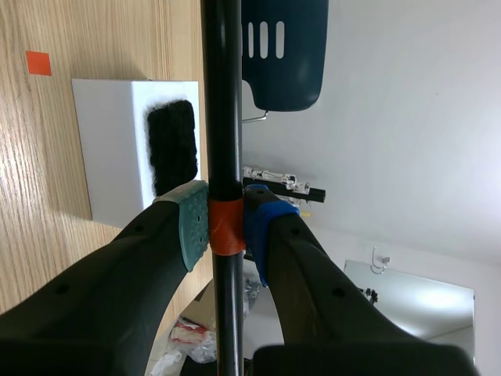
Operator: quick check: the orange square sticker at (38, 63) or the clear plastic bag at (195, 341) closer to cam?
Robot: the orange square sticker
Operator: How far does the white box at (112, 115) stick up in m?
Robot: approximately 0.079 m
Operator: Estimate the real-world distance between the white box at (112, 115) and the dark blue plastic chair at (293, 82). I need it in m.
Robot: approximately 0.806 m
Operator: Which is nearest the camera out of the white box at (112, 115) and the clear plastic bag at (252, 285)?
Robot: the white box
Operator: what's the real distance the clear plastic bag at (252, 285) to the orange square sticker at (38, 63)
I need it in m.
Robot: approximately 2.217 m
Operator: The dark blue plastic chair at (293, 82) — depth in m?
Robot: approximately 0.999 m
